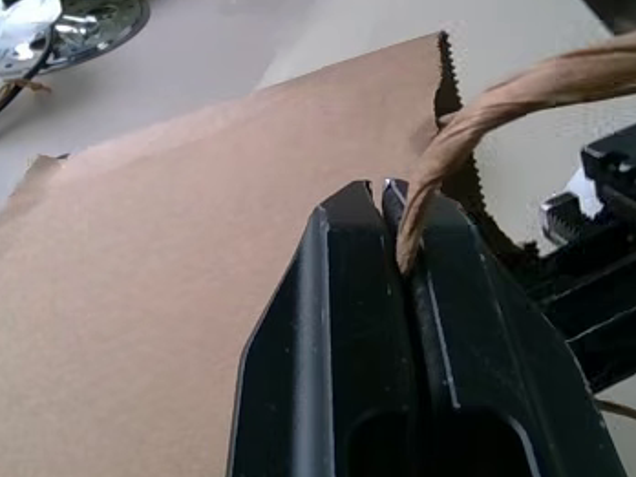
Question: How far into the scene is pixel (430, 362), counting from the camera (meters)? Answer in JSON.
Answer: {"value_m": 0.06}

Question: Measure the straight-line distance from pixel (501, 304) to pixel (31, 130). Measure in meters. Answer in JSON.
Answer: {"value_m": 0.45}

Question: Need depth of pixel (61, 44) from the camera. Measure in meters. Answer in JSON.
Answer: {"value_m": 0.56}

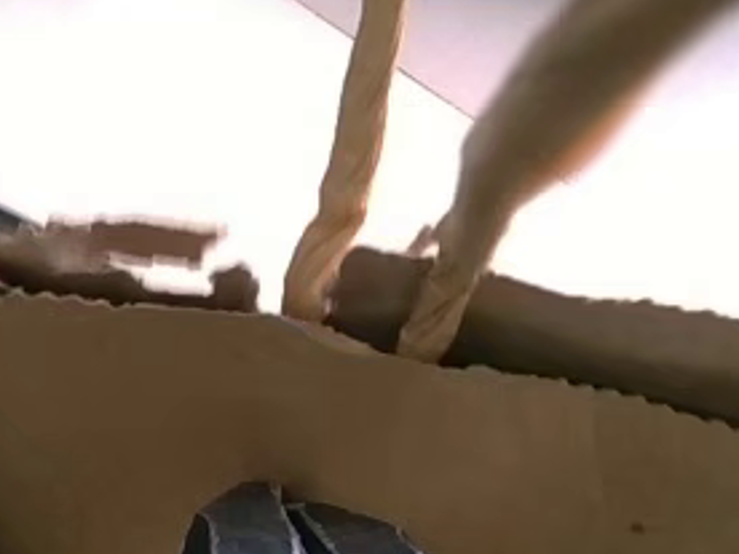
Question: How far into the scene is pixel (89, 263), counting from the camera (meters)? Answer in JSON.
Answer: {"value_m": 0.10}

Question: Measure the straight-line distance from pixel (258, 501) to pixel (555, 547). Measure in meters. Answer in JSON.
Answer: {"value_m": 0.03}

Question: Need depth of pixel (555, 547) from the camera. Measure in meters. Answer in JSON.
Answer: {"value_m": 0.09}

